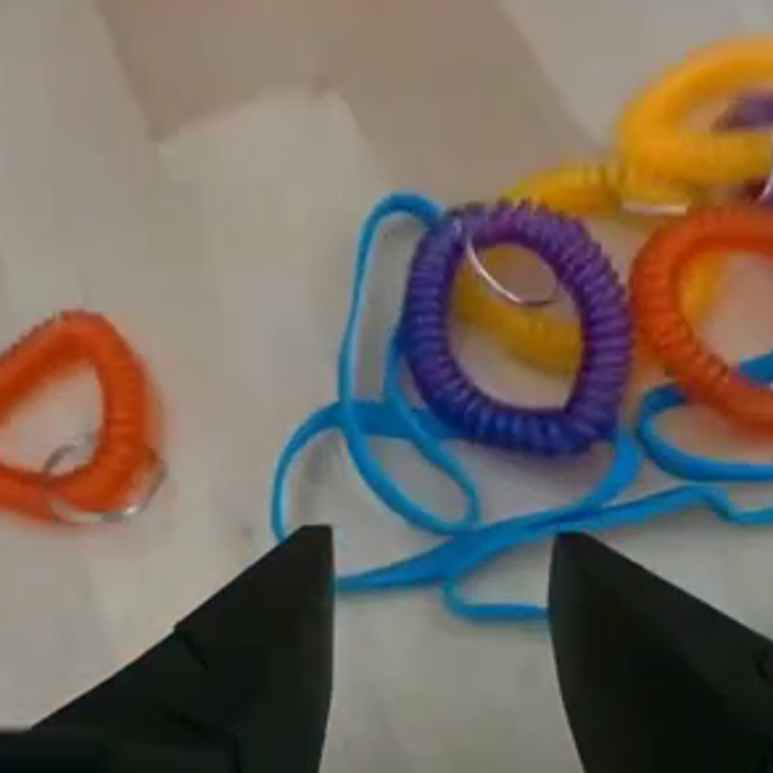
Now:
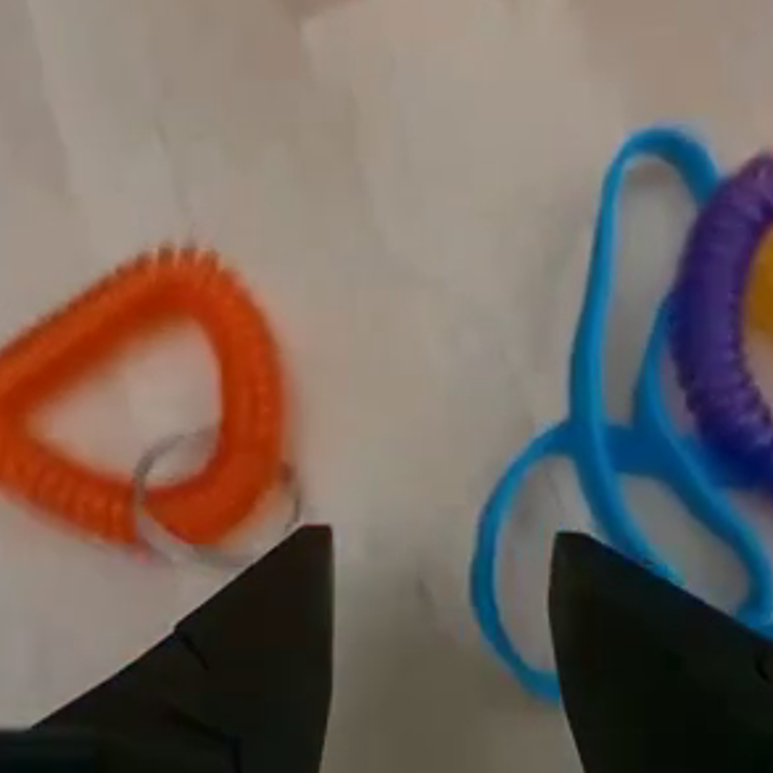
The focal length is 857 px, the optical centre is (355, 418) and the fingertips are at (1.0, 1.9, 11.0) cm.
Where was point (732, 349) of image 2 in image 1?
[439, 342]
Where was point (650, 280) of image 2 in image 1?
[394, 301]
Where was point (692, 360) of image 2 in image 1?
[413, 351]
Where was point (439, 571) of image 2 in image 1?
[255, 514]
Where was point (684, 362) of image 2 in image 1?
[409, 354]
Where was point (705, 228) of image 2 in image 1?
[418, 261]
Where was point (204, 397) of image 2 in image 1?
[93, 411]
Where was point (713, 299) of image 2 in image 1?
[424, 309]
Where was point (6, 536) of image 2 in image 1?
out of view
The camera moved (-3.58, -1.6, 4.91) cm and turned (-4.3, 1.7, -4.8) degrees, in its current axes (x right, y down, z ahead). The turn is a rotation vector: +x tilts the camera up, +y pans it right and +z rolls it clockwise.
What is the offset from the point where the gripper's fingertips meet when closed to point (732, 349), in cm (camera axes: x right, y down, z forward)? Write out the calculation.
In image 1: (439, 342)
Lens distortion: small
With the camera's turn undone = (439, 342) rotated by (4.3, -1.7, 4.8) degrees = (423, 283)
Shift in x = 423 - 732 = -309 px
Pixels from centre = 423 - 355 = 68 px
Depth = (focal length × move right - pixels from centre × move ahead) / shift = (857 × (-3.58) - 68 × 4.91) / (-309) = (-3068.06 - 333.88) / (-309) = -3401.94 / (-309) = 11.0 cm
Right of the camera = (x - centre x) × depth / focal length = (732 - 355) × 11.0 / 857 = 4.8 cm
Down from the camera = (y - centre y) × depth / focal length = (349 - 418) × 11.0 / 857 = -0.9 cm
From the fingertips = (right, down, depth) - fingertips = (4.8, -0.9, 11.0) - (1.0, 1.9, 11.0) = (3.8, -2.8, 0.0) cm
Would closing now pinch that exact spot? no
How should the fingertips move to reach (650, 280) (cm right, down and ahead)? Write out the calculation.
In image 1: (394, 301)
Lens distortion: small
With the camera's turn undone = (394, 301) rotated by (4.3, -1.7, 4.8) degrees = (381, 238)
Shift in x = 381 - 650 = -269 px
Pixels from centre = 381 - 355 = 26 px
Depth = (focal length × move right - pixels from centre × move ahead) / shift = (857 × (-3.58) - 26 × 4.91) / (-269) = (-3068.06 - 127.66) / (-269) = -3195.72 / (-269) = 11.9 cm
Right of the camera = (x - centre x) × depth / focal length = (650 - 355) × 11.9 / 857 = 4.1 cm
Down from the camera = (y - centre y) × depth / focal length = (280 - 418) × 11.9 / 857 = -1.9 cm
From the fingertips = (right, down, depth) - fingertips = (4.1, -1.9, 11.9) - (1.0, 1.9, 11.0) = (3.1, -3.8, 0.9) cm
Would closing now pinch that exact spot? no
